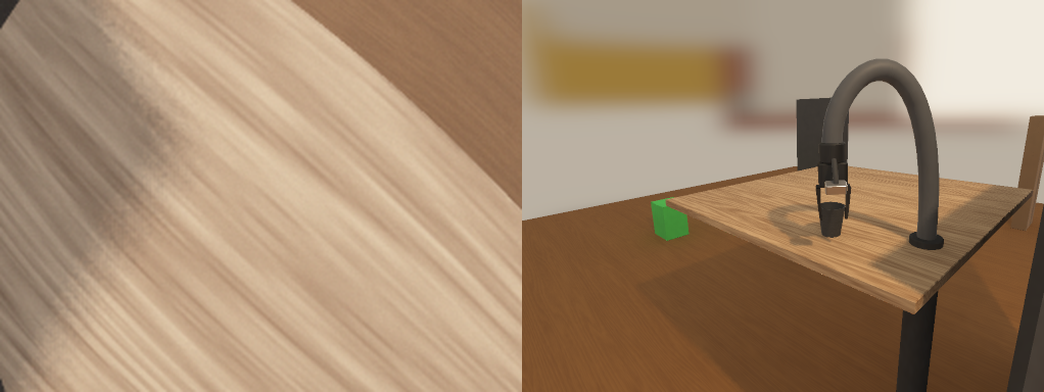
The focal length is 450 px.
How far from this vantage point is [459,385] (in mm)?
164

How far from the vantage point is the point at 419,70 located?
102.6cm

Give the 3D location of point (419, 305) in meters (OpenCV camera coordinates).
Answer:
(0.063, 0.044, 0.169)

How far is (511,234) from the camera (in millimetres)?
159

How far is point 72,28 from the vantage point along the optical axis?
21.2 cm

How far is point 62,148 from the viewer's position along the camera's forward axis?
0.698ft

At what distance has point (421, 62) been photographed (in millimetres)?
1025

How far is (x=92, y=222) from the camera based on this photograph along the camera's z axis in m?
0.208

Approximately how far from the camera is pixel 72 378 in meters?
0.216

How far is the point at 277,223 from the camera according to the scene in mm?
184
